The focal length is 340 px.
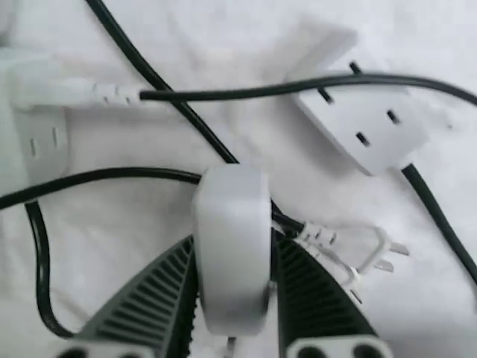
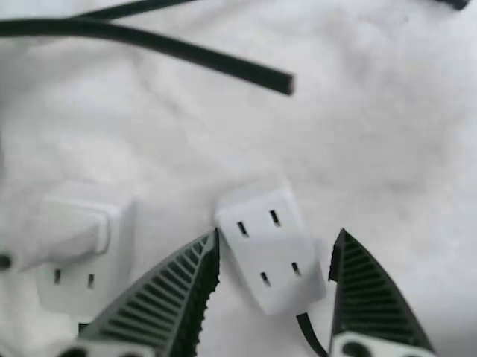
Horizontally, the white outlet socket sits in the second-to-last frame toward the right.
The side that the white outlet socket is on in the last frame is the left.
